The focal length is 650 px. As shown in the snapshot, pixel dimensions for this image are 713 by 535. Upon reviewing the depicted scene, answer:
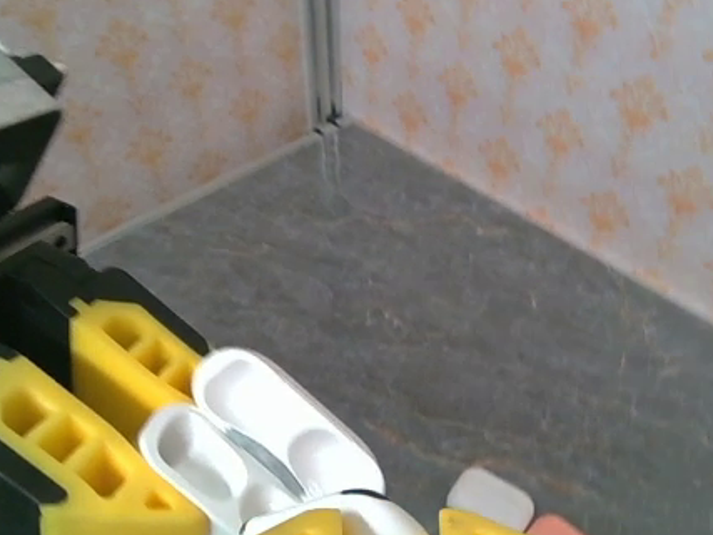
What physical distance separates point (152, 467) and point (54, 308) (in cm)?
5.2

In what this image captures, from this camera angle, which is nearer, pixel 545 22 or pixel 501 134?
pixel 545 22

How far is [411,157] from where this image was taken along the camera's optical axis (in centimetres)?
82.6

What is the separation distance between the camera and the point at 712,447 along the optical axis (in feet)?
1.659

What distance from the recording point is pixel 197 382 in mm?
174

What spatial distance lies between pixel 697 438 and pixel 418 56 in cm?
51.7

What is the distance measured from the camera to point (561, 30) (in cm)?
62.2

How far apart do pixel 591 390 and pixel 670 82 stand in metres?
0.279

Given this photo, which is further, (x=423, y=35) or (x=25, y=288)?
(x=423, y=35)

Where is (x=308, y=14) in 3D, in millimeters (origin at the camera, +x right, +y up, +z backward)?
(-60, 321, -847)

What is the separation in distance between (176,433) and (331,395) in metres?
0.394

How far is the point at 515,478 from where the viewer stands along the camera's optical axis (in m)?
0.492

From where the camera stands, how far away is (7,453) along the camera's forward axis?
14.8cm

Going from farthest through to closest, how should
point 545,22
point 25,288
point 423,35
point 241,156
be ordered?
point 241,156
point 423,35
point 545,22
point 25,288

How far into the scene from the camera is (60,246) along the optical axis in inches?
8.41

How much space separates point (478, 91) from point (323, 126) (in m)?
0.262

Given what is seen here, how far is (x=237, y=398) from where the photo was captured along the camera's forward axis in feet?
0.570

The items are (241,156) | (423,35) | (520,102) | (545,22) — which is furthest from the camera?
(241,156)

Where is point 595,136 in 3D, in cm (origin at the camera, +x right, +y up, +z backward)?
(24.0, 13.1, -64.6)

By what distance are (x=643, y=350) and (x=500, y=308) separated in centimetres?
13.7

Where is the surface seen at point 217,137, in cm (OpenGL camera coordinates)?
(-17.6, 16.5, -85.7)

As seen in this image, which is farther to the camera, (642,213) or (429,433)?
(642,213)

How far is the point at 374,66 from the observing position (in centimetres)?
84.7
